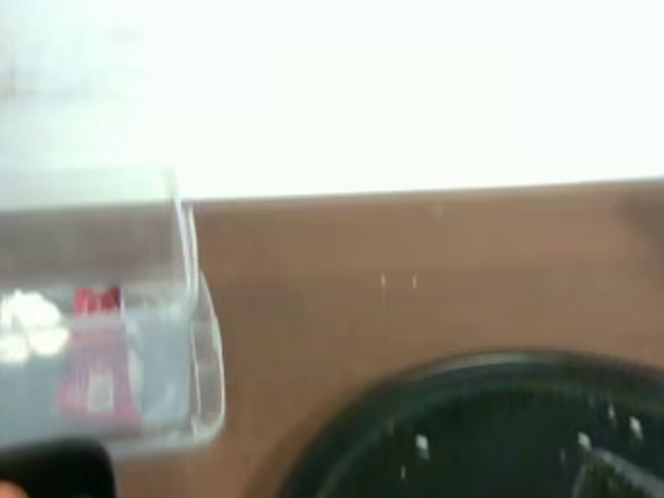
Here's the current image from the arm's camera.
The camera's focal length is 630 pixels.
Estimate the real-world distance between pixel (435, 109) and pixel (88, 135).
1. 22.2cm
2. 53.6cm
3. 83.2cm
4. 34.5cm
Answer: 4.
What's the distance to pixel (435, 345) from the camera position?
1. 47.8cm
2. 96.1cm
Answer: 1.
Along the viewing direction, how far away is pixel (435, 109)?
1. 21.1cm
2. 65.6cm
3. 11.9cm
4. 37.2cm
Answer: 2.
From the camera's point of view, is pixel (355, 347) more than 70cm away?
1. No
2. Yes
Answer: 1.
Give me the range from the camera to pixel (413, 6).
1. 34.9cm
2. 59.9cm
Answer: 2.
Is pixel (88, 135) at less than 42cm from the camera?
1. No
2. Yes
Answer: 1.
